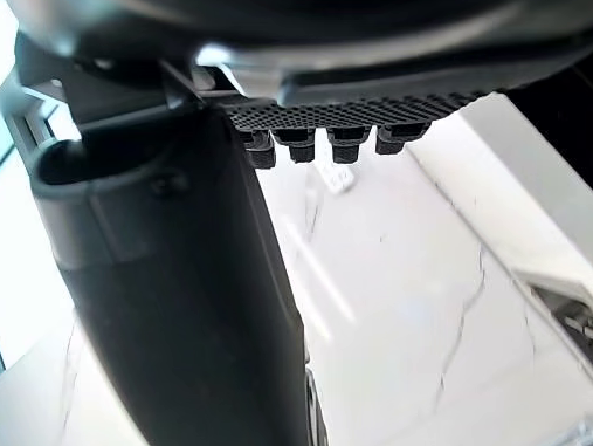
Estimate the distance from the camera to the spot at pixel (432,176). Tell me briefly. 0.828 m.
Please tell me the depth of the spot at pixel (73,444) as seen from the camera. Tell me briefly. The camera is 0.897 m from the spot at pixel (73,444).
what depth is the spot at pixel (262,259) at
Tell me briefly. 0.066 m or so.
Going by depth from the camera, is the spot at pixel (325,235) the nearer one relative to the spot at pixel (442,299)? no
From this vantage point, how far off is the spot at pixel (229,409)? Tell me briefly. Around 0.065 m.
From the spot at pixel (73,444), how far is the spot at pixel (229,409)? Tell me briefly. It comes to 1.122 m.
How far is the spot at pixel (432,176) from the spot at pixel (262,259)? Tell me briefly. My estimate is 0.838 m.
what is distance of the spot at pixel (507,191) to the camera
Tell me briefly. That's 0.353 m.
